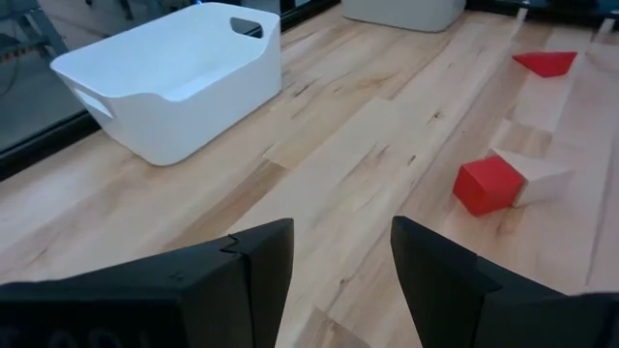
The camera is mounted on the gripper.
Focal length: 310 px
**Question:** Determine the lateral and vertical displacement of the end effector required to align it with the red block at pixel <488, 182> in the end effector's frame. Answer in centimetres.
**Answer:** right: 11.3; down: 2.3

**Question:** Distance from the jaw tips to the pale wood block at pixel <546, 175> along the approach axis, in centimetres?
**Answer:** 11.0

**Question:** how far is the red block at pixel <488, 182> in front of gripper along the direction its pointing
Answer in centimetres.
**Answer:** 10.9

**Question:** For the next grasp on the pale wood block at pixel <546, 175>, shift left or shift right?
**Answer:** right

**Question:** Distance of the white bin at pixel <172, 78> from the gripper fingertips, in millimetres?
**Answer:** 372

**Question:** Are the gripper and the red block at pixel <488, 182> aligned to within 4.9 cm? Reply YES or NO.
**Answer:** NO

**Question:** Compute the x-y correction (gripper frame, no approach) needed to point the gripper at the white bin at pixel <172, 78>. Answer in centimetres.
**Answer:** left: 18.9; up: 3.8

